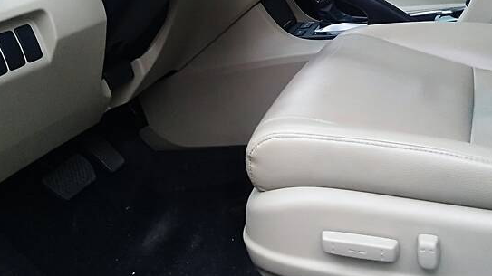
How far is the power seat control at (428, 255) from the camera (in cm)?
51.3
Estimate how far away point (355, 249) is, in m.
0.533
